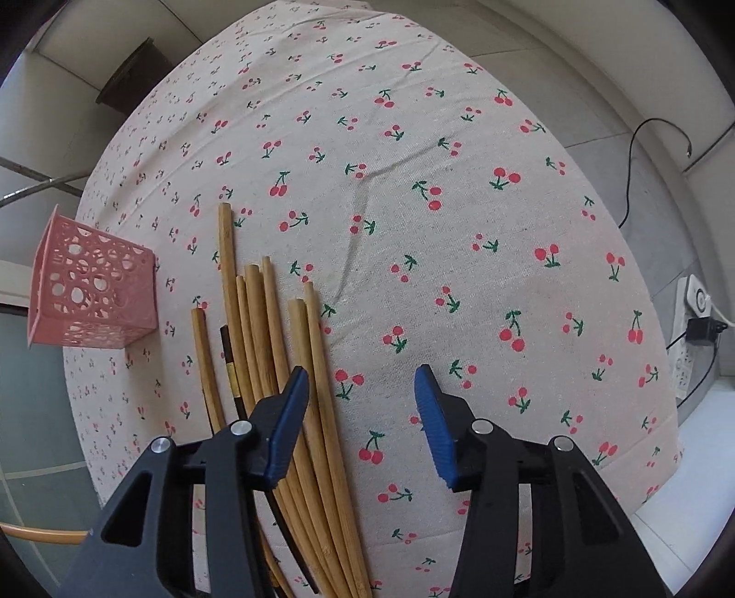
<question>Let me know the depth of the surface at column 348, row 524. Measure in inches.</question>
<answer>Around 5 inches</answer>
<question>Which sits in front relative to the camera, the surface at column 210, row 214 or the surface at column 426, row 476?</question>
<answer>The surface at column 426, row 476</answer>
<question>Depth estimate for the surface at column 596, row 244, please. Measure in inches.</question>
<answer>Around 4 inches</answer>
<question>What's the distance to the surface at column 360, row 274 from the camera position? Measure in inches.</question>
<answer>Around 5 inches</answer>
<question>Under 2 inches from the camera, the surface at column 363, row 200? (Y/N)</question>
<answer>N</answer>
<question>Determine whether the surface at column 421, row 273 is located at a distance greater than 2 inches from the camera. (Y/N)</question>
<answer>Y</answer>
